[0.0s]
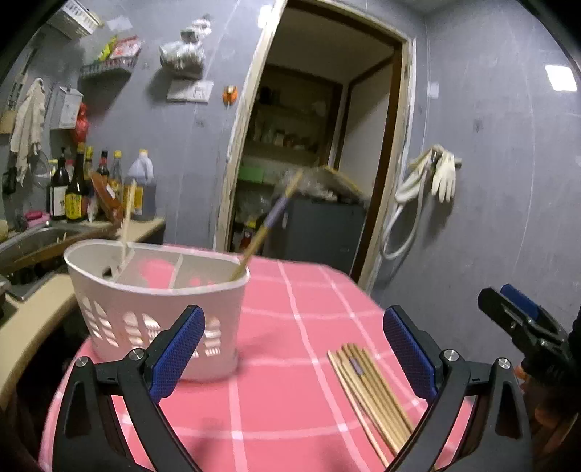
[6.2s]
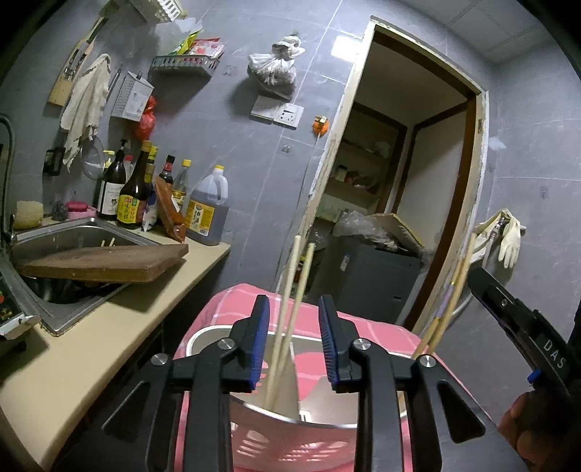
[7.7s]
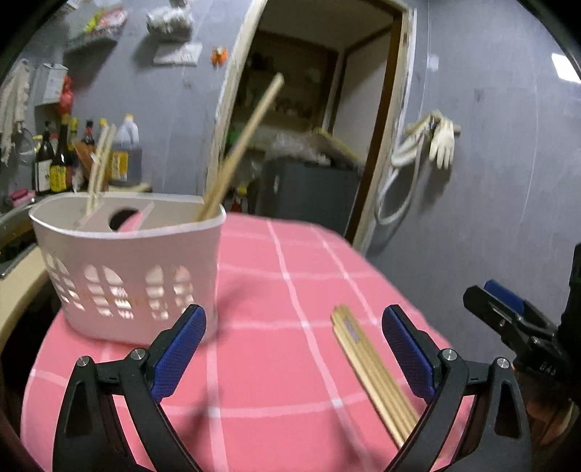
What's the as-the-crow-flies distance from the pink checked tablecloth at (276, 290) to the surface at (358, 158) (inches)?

About 48.2 inches

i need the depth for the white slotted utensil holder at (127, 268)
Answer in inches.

About 4.8 inches

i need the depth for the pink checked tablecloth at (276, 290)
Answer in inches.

About 11.8 inches

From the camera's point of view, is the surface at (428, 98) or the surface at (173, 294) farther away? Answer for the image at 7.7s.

The surface at (428, 98)

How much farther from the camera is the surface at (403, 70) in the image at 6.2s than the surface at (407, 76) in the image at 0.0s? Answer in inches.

12.6 inches

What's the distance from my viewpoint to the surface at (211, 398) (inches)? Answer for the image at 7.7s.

About 5.6 inches

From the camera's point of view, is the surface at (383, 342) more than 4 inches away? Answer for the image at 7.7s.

Yes

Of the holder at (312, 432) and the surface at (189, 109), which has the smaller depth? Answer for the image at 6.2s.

The holder at (312, 432)

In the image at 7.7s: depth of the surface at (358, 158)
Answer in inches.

About 50.1 inches

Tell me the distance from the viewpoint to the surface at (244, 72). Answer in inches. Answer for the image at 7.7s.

About 60.6 inches

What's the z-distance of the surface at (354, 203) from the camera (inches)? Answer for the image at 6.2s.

About 82.3 inches

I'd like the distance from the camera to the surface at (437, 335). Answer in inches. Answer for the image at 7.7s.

About 10.5 inches

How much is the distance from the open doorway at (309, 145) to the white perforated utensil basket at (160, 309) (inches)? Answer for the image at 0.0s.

About 85.8 inches

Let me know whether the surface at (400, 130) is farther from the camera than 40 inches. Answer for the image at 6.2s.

Yes

